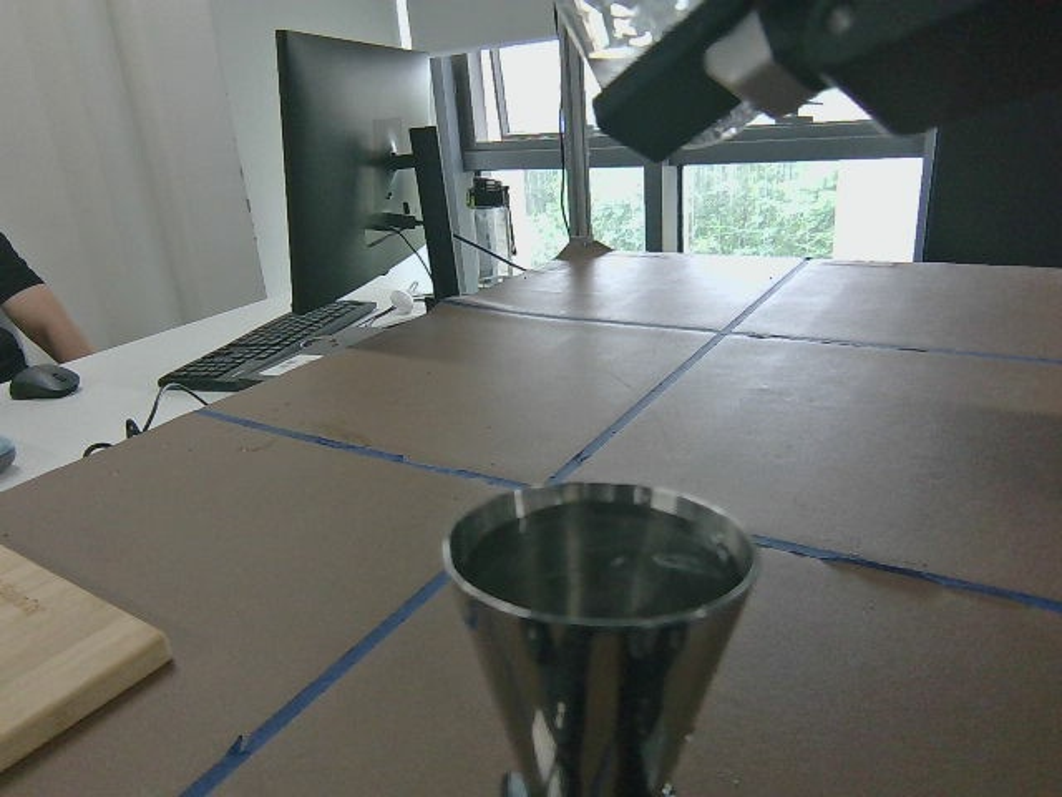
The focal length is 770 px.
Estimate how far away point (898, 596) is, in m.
0.410
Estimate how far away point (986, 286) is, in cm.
96.0
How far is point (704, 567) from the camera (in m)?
0.163
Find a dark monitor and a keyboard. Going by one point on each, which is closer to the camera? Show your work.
Dark monitor: at (352, 95), depth ~ 99.5 cm
Keyboard: at (229, 369), depth ~ 115.1 cm
Depths: 99.5 < 115.1
Closer to the camera: dark monitor
